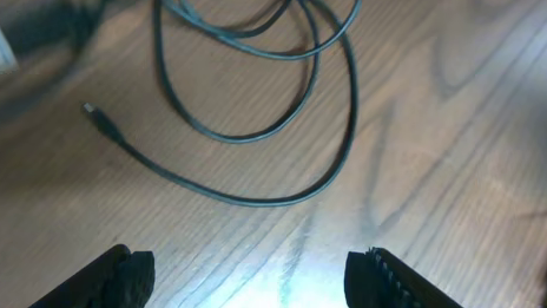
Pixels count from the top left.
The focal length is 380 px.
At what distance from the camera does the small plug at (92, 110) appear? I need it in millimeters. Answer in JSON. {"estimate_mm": 248}
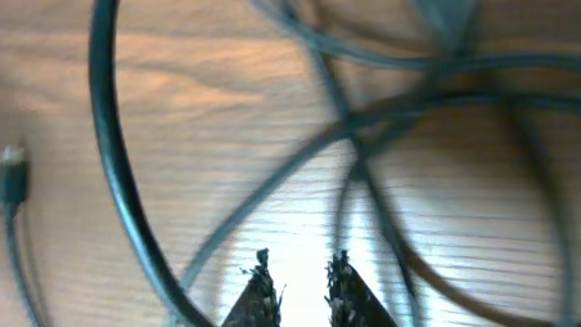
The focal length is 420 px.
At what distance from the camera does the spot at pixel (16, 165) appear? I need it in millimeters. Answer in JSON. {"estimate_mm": 203}
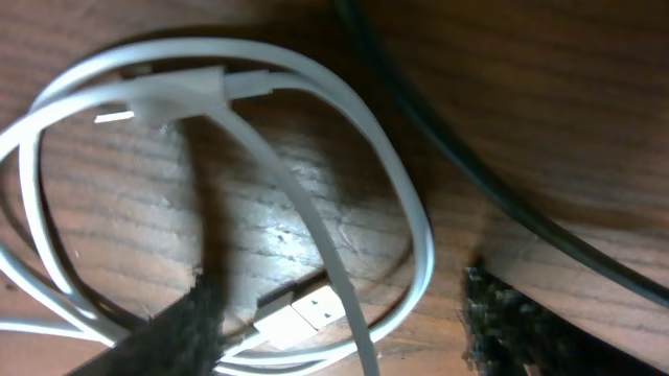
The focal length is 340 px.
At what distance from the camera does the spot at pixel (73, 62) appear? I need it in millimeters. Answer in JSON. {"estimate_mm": 66}
